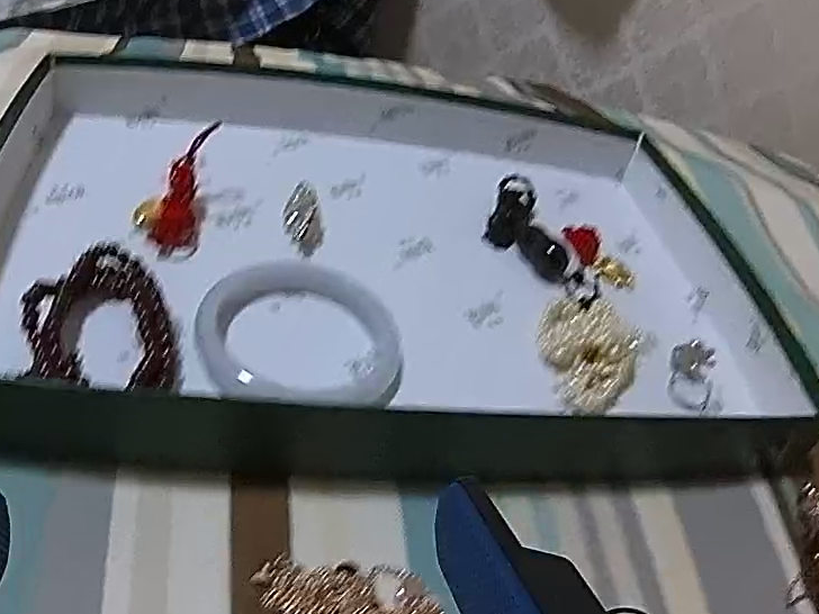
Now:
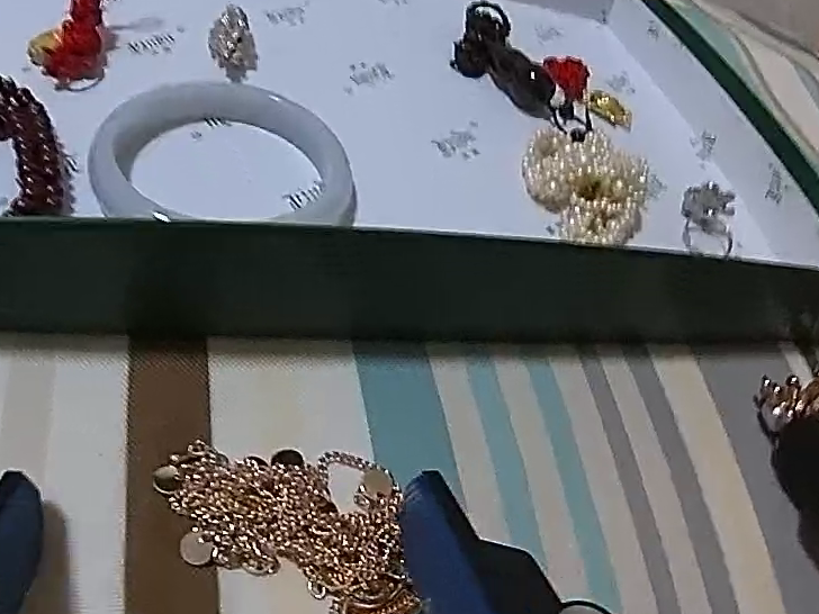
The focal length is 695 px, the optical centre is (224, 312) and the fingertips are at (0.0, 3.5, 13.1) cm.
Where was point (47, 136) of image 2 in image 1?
[160, 306]
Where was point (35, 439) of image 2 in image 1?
[159, 552]
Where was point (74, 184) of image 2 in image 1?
[181, 347]
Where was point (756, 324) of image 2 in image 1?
[726, 460]
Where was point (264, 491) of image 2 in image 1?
[331, 592]
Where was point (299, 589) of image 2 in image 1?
out of view
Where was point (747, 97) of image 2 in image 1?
[735, 256]
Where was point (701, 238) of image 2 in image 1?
[685, 388]
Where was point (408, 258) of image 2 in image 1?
[442, 428]
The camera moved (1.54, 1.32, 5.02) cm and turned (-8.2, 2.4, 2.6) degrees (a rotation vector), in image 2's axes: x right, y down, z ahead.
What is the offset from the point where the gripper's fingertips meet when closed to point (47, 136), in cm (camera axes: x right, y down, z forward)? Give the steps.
In image 1: (160, 306)
Lens distortion: too large to triangulate
Depth ≈ 17.8 cm
Right of the camera ≈ -4.7 cm
Down from the camera ≈ -4.7 cm
From the fingertips = (right, down, depth) - fingertips = (-4.7, -4.7, 17.8) - (0.0, 3.5, 13.1) = (-4.7, -8.2, 4.7) cm
Between the fingers? no
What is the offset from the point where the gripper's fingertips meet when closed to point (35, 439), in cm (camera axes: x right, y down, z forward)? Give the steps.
In image 1: (159, 552)
Lens distortion: small
Corrected for the turn = (159, 552) rotated by (8.2, -2.4, -2.6) degrees = (141, 449)
Parallax in x = 141 - 35 = 106 px
Pixels from centre = 141 - 224 = -83 px
Depth = (focal length × move right - pixels from centre × move ahead) / parallax = (695 × 1.54 - (-83) × 5.02) / 106 = (1070.3 - (-416.66)) / 106 = 1486.96 / 106 = 14.0 cm
Right of the camera ≈ -4.0 cm
Down from the camera ≈ 2.7 cm
From the fingertips = (right, down, depth) - fingertips = (-4.0, 2.7, 14.0) - (0.0, 3.5, 13.1) = (-4.0, -0.8, 0.9) cm
Between the fingers? maybe
